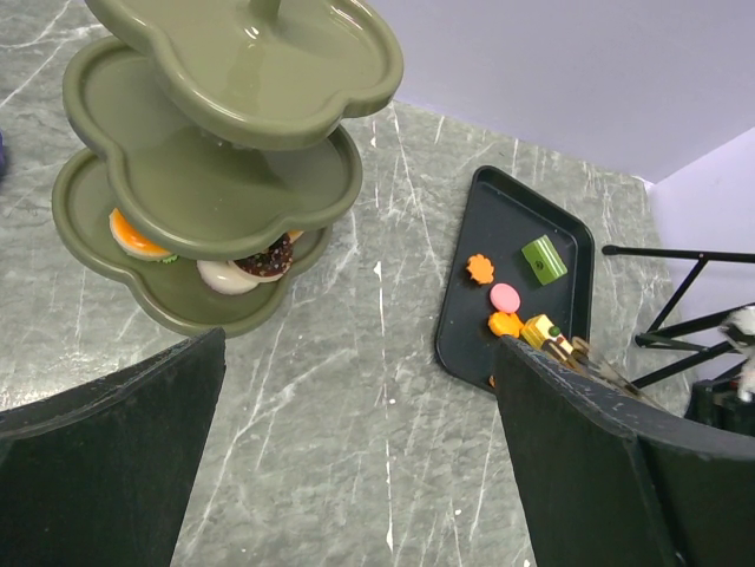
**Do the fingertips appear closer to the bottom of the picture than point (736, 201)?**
Yes.

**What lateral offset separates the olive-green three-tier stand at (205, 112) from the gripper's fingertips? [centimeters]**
Close to 8.9 centimetres to the left.

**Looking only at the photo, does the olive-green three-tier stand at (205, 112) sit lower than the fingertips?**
No.

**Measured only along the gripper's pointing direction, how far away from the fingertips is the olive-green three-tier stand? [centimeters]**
Roughly 15.0 centimetres ahead of the tips.

